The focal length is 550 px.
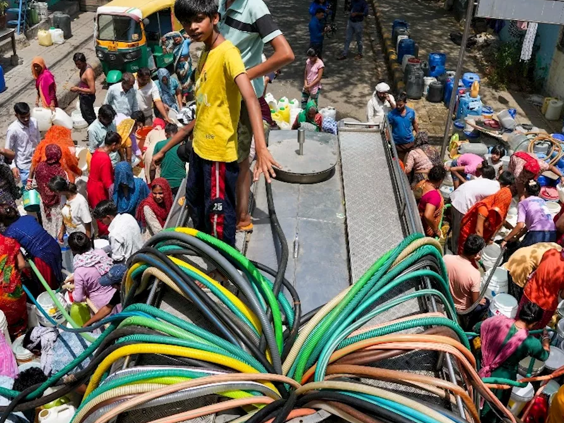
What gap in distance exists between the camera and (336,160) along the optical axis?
4.93 meters

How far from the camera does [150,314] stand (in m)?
2.53

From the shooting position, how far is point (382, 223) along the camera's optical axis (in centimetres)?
416

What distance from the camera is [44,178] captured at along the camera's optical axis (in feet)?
20.8

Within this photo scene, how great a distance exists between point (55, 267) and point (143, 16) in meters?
8.91

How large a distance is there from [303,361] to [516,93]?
1310 cm

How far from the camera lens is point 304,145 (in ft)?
17.0

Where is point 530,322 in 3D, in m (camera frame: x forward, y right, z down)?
(4.51, 2.09, 0.93)

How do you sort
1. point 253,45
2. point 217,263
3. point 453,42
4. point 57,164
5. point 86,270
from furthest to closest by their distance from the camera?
point 453,42 → point 57,164 → point 86,270 → point 253,45 → point 217,263

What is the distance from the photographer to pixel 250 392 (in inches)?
88.5

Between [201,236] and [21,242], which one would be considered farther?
[21,242]

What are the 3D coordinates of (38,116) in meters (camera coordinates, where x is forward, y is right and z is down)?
(8.98, -3.86, -1.52)

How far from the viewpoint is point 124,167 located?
6.31 meters

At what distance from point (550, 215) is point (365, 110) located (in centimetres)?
661

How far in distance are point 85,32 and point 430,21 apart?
11.2 metres

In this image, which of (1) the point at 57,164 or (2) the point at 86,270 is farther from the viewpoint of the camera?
(1) the point at 57,164

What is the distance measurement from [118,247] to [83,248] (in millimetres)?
319

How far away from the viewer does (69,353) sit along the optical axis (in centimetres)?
447

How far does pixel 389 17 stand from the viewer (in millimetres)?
19028

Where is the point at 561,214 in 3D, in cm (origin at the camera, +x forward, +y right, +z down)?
(617, 322, 4)

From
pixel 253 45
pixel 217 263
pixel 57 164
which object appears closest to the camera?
pixel 217 263

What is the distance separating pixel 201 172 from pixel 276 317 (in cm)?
149

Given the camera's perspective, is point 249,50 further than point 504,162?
No
